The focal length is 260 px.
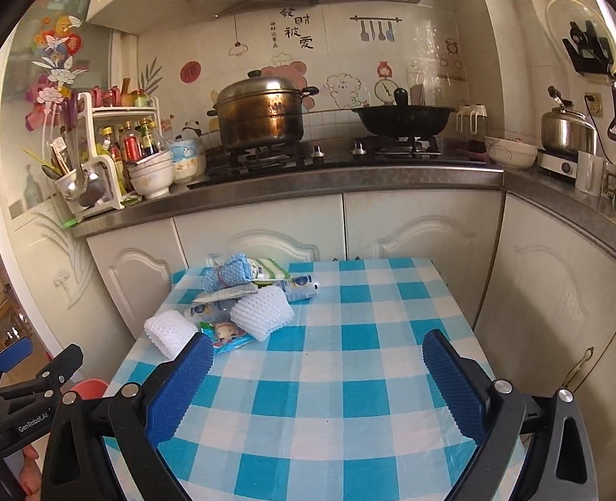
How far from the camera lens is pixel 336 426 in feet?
0.802

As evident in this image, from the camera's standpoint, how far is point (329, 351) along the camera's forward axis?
35.3 cm

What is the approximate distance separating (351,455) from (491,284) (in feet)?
2.019

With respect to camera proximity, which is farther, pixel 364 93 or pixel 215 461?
pixel 364 93

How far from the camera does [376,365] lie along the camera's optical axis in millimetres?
318

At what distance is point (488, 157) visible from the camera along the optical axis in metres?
0.570

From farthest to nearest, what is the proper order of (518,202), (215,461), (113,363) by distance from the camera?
(113,363) → (518,202) → (215,461)

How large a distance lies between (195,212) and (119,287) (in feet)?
1.434

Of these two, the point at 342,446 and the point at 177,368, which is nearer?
the point at 177,368

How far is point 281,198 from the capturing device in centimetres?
54.1

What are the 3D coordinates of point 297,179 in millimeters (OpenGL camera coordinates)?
(-21, 140, -498)

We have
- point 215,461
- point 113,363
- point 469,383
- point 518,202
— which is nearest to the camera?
point 469,383

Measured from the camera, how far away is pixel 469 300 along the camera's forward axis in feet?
2.097

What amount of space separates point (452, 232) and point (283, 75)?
843 millimetres

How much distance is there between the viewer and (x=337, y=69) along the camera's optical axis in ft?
2.712

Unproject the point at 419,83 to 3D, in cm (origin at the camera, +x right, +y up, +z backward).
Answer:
(44.2, 69.3, -81.9)

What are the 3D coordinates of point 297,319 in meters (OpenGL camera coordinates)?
(-0.017, -0.115, -0.425)

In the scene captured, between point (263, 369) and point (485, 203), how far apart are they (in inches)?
23.49

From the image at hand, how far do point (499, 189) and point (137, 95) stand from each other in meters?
1.219

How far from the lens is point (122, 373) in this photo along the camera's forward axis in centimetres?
31.6

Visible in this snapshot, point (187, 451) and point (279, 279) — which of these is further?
point (279, 279)

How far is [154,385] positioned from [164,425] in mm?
15

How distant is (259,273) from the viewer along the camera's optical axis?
18.65 inches
